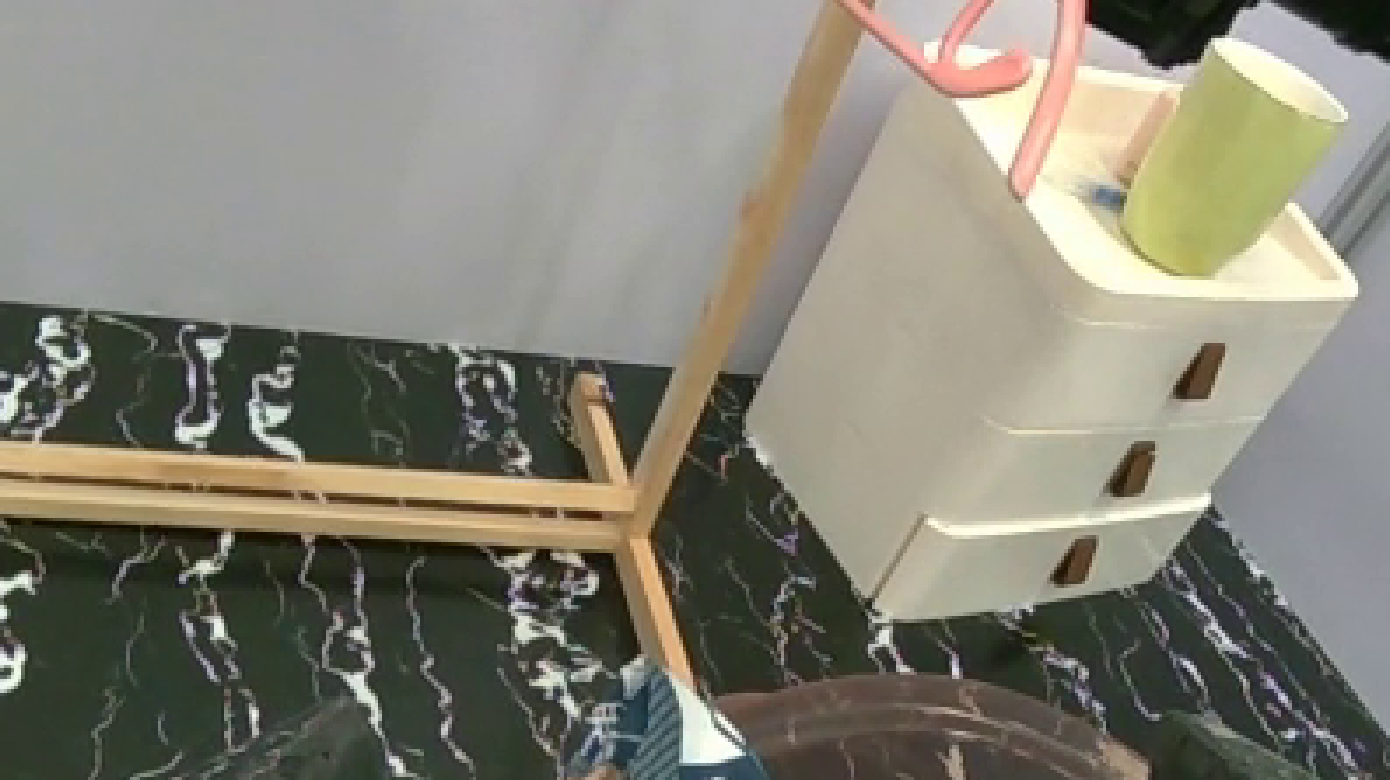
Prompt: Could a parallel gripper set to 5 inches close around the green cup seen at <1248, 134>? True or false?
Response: True

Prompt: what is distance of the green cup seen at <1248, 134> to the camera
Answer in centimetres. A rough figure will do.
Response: Around 71 centimetres

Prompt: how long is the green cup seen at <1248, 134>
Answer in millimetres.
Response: Around 126 millimetres

